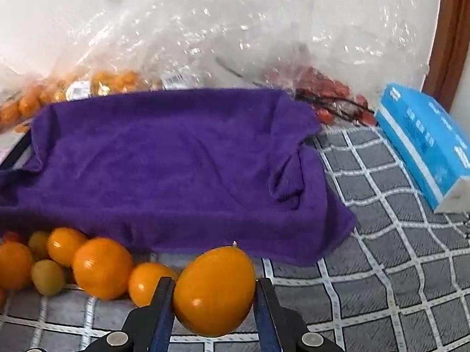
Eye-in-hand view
The distance of the blue tissue pack at (453, 174) from the purple towel at (190, 172) is about 10 inches.
Between the smooth oval orange fruit at (144, 277) and the purple towel, the nearer to the camera turns out to be the smooth oval orange fruit.
